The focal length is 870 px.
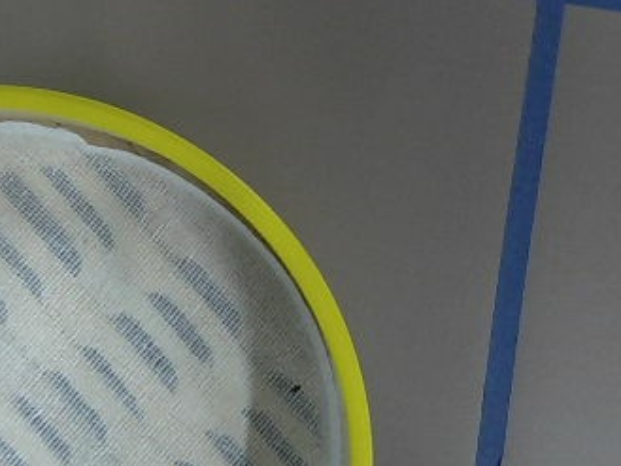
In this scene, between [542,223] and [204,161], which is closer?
[204,161]

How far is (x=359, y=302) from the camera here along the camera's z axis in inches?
12.32

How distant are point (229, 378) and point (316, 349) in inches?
1.18

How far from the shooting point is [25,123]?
0.836ft

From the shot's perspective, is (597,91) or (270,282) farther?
(597,91)

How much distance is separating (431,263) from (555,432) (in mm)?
77

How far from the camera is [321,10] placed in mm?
310

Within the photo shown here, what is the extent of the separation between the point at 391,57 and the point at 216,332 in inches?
4.56

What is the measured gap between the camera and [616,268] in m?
0.33

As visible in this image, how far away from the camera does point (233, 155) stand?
30.5 centimetres

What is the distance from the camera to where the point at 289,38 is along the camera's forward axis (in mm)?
308

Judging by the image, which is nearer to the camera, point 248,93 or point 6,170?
point 6,170

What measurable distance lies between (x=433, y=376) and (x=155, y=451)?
0.10 m

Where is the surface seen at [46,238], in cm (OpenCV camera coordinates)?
(-8.4, 0.2, 27.2)

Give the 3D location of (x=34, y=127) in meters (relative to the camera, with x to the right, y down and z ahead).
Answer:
(-0.083, -0.032, 0.258)

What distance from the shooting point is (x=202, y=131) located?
0.30 meters

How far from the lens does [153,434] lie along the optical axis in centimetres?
27.8

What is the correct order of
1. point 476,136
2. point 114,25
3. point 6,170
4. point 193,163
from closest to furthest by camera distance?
point 193,163, point 6,170, point 114,25, point 476,136

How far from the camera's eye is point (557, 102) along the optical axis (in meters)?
0.32

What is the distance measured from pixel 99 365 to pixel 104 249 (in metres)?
0.04

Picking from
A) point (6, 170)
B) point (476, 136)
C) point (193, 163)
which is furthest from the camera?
point (476, 136)

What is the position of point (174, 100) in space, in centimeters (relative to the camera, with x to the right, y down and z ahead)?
(-4.7, -4.6, 30.2)

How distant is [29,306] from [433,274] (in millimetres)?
141
